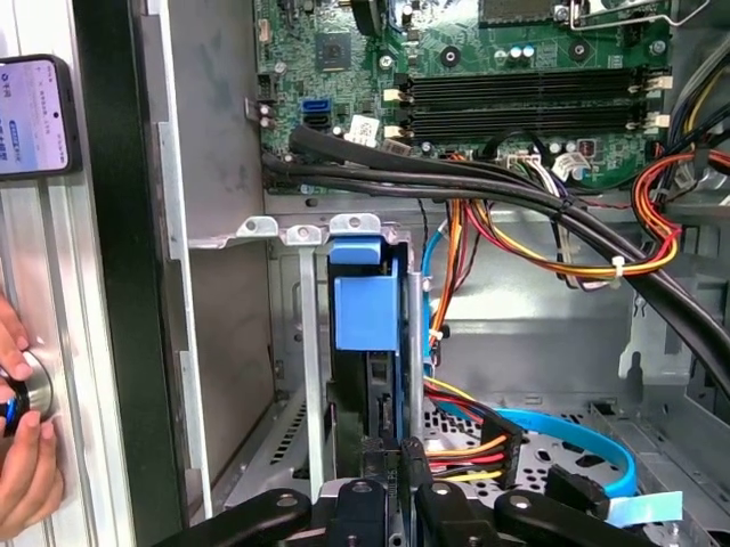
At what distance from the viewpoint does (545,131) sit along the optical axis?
26.7 cm

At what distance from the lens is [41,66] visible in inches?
11.85

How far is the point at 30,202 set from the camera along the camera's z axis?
332mm

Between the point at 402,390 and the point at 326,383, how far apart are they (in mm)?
28

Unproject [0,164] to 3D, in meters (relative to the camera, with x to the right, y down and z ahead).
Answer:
(-0.259, -0.081, 0.317)

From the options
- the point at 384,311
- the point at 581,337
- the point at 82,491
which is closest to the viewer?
the point at 384,311

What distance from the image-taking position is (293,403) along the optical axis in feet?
0.949

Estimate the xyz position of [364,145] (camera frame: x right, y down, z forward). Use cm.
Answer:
(0.0, -6.4, 21.7)

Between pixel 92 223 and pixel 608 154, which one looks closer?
pixel 608 154

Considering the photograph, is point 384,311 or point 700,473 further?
point 700,473

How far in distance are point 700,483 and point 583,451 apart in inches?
2.15

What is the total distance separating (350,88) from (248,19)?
0.075 m

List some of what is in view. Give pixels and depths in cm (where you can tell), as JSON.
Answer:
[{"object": "disk", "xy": [365, 331], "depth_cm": 15.8}, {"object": "drive cage", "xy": [299, 343]}]

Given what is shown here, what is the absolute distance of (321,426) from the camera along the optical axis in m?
0.170

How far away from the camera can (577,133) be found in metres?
0.269

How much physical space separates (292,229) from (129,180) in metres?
0.053

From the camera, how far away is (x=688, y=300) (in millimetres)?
191

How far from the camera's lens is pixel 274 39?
0.919ft
